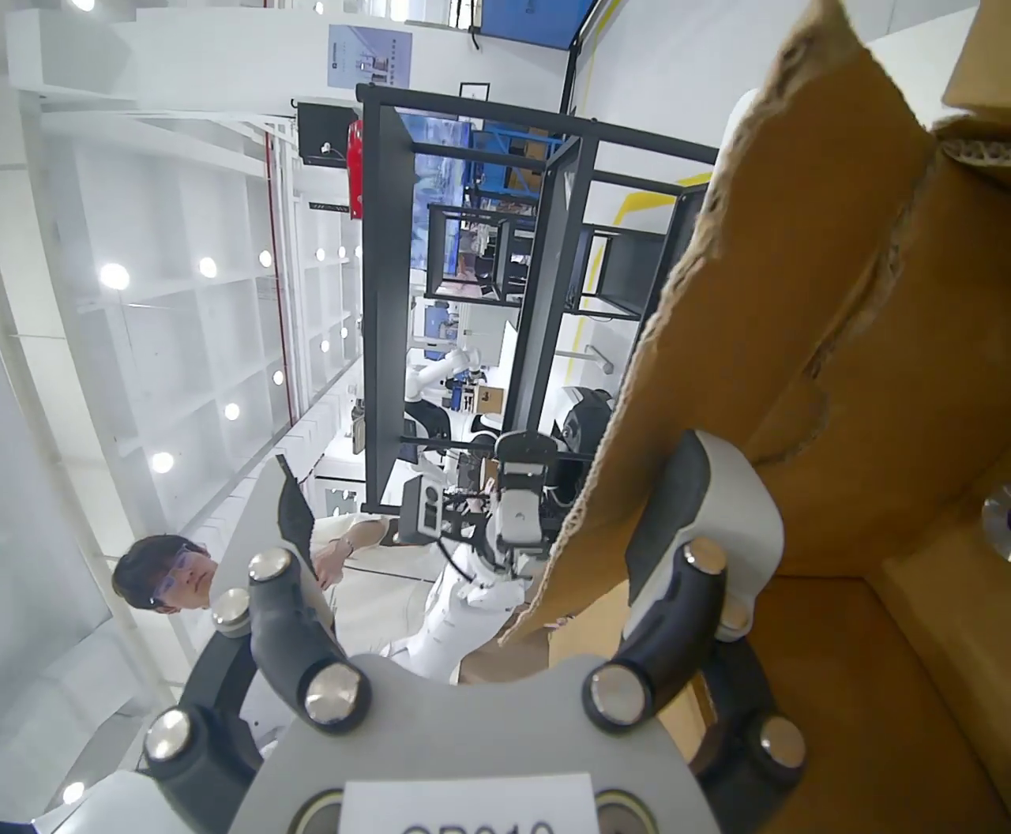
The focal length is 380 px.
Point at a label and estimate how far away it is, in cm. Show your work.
Pixel: (521, 803)
Endpoints: (341, 812), (595, 803)
Size in the image = sqrt((595 - 341)**2 + (812 - 803)**2) = 254 px
Real size ~ 3.8 cm
Depth = focal length * real size / size in the image = 380 * 3.8 / 254 = 5.7 cm
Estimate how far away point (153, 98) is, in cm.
290.5
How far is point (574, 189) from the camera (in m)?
0.629
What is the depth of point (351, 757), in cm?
5.8
